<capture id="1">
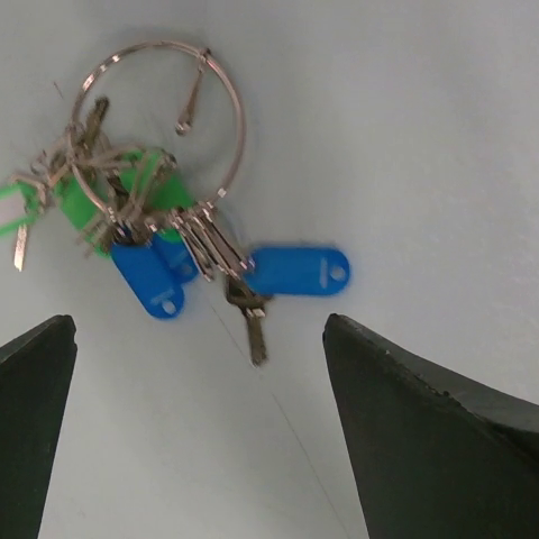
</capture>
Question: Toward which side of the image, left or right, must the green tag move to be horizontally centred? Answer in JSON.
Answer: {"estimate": "right"}

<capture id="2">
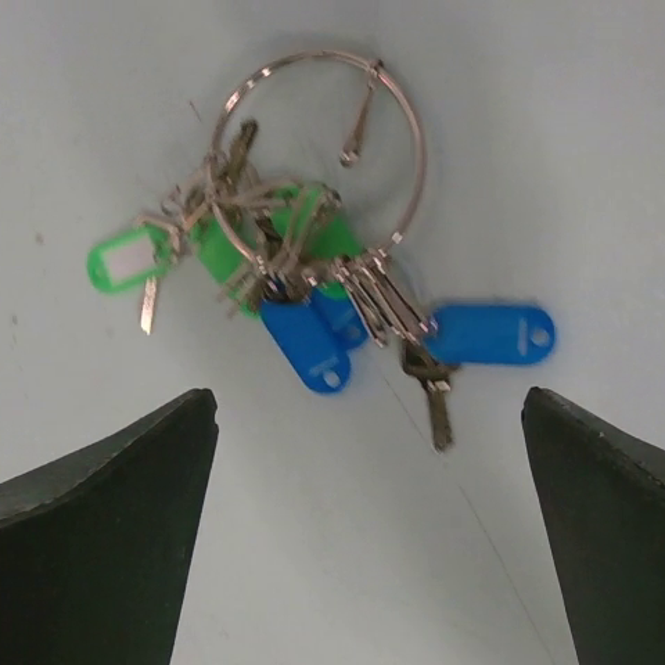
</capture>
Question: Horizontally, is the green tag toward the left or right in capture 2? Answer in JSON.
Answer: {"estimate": "left"}

